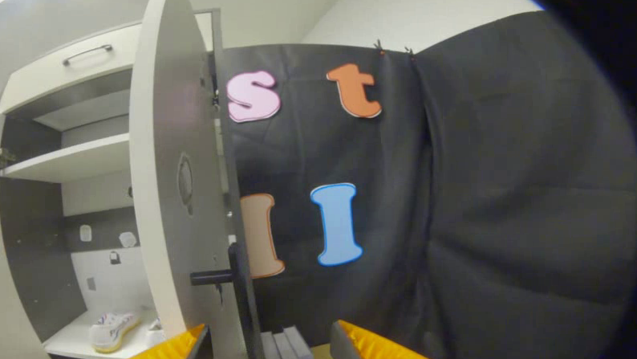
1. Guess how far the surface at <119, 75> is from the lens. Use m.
Somewhere near 0.340 m.
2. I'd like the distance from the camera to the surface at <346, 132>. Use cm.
Looks like 98.4 cm.
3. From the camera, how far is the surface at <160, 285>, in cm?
The depth is 10.9 cm.
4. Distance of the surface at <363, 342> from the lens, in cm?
Its depth is about 10.4 cm.
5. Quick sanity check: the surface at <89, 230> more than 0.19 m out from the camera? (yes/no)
yes
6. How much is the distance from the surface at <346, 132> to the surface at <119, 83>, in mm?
785 mm
